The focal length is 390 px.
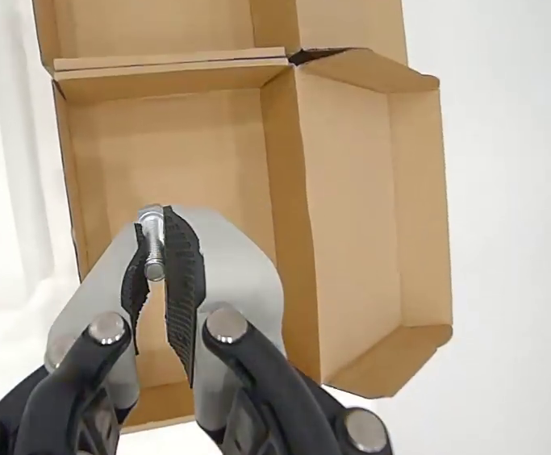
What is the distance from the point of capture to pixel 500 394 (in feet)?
4.95

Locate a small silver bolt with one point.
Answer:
(154, 240)

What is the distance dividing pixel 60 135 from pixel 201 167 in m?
0.15

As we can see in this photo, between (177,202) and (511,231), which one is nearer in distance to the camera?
(177,202)

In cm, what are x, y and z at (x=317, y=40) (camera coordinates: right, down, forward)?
(3.7, -18.0, 39.0)

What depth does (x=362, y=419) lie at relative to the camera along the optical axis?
7.8 centimetres

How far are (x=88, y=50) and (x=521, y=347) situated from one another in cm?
167.0

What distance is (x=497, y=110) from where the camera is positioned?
4.666 feet

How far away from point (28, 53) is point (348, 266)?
382mm

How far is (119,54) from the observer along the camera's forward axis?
1.184ft

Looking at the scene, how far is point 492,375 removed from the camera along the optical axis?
149.2 cm

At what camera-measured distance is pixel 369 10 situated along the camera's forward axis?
1.694 ft

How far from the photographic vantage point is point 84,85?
1.028 feet

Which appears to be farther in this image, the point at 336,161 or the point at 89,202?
the point at 336,161

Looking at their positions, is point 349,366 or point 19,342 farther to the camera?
point 349,366

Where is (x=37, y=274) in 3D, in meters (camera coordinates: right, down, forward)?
(-0.236, 0.047, 0.345)

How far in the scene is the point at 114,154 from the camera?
367 mm

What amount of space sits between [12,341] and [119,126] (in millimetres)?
242
